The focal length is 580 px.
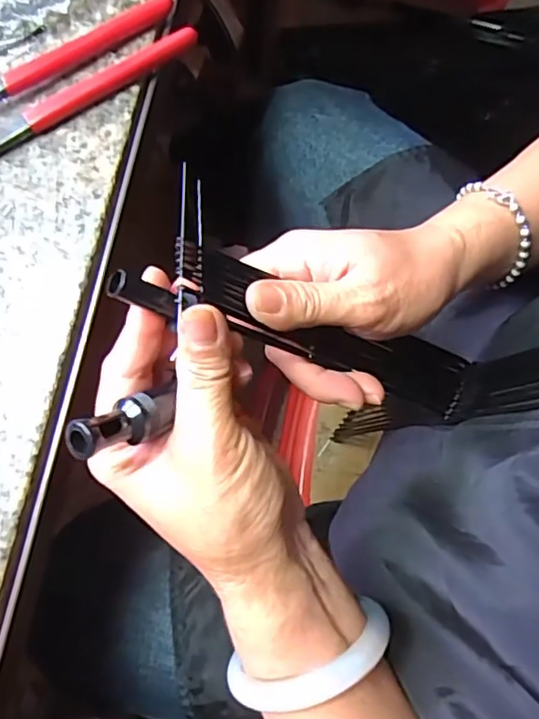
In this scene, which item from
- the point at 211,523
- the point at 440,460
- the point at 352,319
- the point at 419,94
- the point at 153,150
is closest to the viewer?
the point at 211,523

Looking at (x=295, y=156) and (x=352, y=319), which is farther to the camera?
(x=295, y=156)

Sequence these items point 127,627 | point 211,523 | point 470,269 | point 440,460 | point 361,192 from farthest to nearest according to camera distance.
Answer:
point 361,192, point 127,627, point 440,460, point 470,269, point 211,523

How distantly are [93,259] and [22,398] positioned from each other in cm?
8.1

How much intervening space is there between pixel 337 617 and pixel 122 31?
32.3 cm

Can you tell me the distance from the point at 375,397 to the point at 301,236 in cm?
8.2

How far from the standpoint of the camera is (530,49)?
1.211 m

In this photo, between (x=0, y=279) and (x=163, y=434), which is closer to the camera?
(x=163, y=434)

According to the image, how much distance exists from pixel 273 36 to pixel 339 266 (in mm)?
1080

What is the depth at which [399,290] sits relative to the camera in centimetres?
24.8

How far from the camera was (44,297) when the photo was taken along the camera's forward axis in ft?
0.963

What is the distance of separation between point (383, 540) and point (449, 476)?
0.175 feet

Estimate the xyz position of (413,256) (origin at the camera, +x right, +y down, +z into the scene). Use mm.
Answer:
(64, -46, 258)

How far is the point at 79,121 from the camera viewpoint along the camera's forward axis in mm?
313

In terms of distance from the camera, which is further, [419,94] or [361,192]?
[419,94]

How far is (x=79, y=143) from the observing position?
311 millimetres

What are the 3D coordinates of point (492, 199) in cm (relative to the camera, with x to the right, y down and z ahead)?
(10.9, -7.9, 28.5)

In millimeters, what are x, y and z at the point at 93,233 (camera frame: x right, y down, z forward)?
(-95, -68, 303)

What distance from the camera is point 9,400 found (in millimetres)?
284

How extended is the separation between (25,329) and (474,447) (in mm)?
245

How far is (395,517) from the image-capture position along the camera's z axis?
30.0cm

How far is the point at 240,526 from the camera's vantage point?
210mm

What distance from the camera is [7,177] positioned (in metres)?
0.306
